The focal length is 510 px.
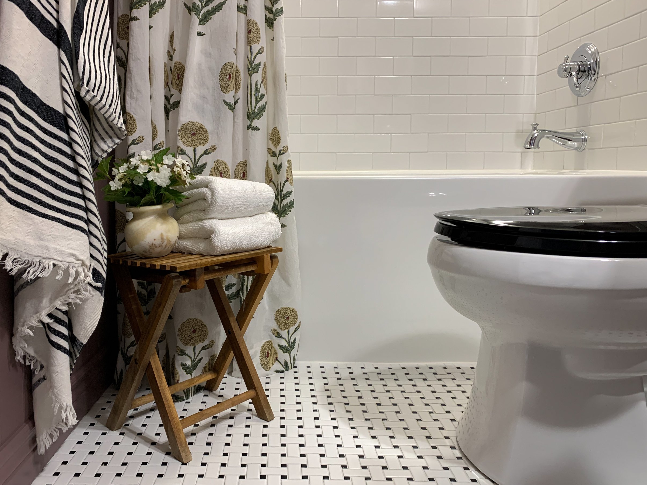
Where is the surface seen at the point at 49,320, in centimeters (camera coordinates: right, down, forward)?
(-49, 14, 93)

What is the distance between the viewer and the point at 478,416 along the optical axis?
1081 mm

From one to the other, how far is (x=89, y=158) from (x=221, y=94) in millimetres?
544

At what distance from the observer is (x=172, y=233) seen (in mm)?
1120

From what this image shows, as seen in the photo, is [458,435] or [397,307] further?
[397,307]

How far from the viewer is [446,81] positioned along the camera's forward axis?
235cm

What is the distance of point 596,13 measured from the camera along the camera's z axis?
1.91m

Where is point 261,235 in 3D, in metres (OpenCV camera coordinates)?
(-0.15, -0.02, 1.24)

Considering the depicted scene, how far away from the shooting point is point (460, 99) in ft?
7.76

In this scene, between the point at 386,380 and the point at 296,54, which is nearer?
the point at 386,380

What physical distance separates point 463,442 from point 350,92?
1.67 meters

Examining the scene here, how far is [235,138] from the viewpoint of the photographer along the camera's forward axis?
146cm

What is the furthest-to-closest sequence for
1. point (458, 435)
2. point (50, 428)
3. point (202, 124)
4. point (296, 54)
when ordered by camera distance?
point (296, 54) → point (202, 124) → point (458, 435) → point (50, 428)

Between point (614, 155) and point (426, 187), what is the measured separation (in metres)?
0.75

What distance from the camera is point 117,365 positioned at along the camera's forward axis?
1.41 meters

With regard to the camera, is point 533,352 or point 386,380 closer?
point 533,352

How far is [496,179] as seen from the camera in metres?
1.57

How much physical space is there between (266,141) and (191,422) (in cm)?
82

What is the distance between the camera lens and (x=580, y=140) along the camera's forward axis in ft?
6.47

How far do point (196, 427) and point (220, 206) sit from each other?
53 cm

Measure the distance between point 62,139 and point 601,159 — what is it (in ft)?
5.81

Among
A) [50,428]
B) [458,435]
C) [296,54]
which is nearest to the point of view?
[50,428]

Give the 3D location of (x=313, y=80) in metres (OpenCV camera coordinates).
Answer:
(-0.05, -0.74, 2.34)
